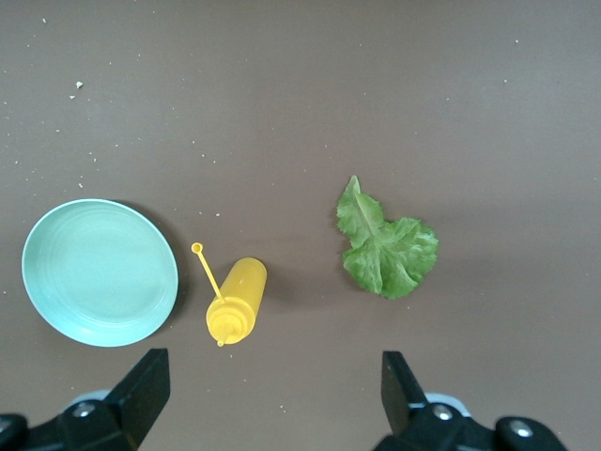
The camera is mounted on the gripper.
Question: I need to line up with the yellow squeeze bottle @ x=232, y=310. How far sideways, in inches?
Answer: 2.1 in to the left, roughly.

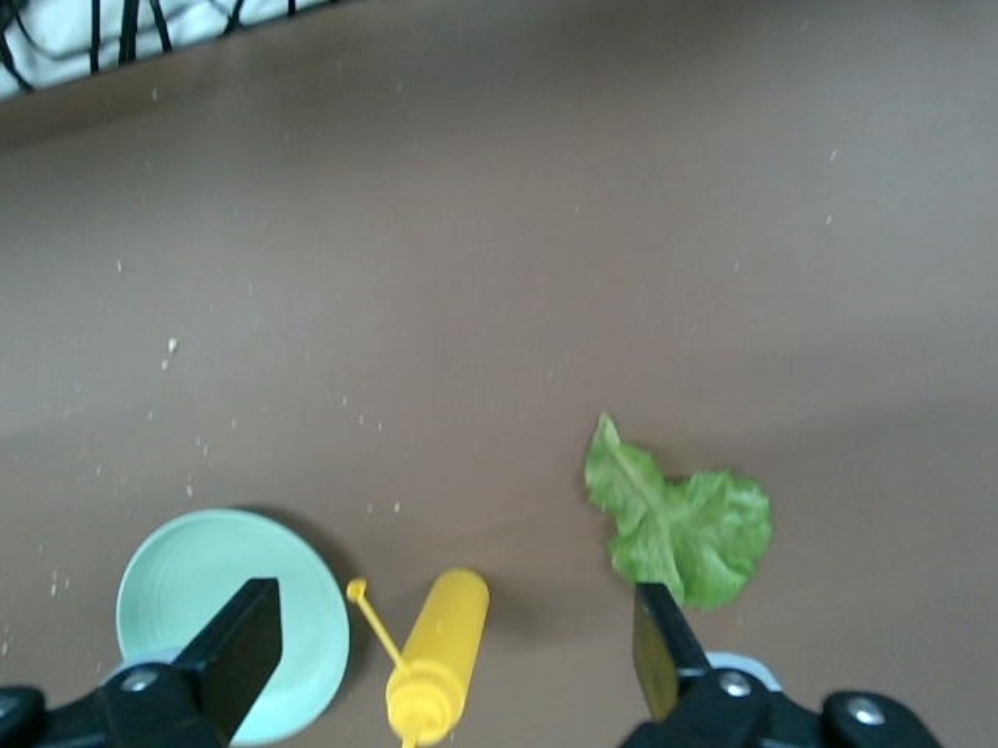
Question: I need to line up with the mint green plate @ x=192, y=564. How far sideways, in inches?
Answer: 9.7 in to the left, roughly.

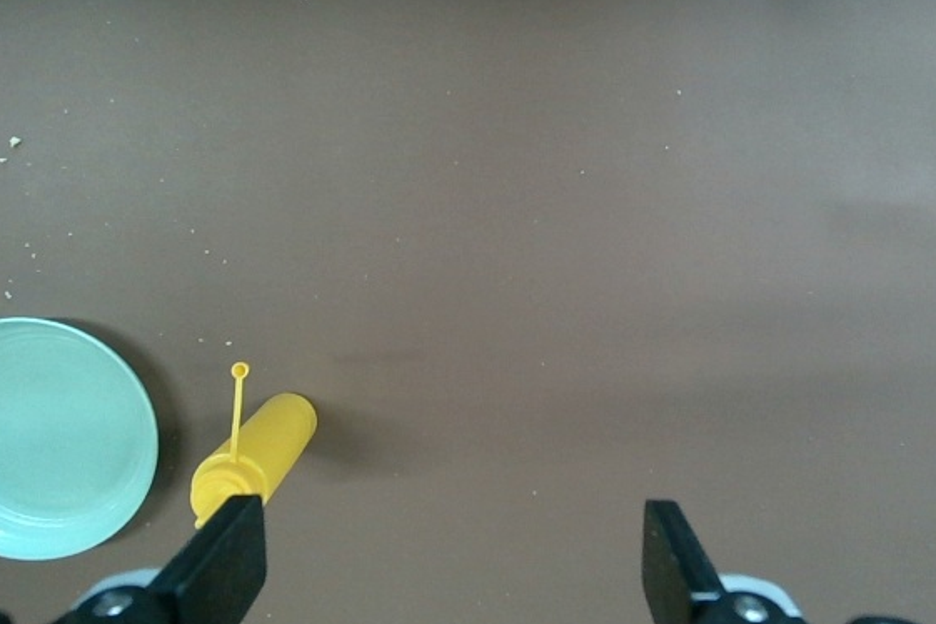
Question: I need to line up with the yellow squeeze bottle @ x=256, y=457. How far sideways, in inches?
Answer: 6.0 in to the left, roughly.

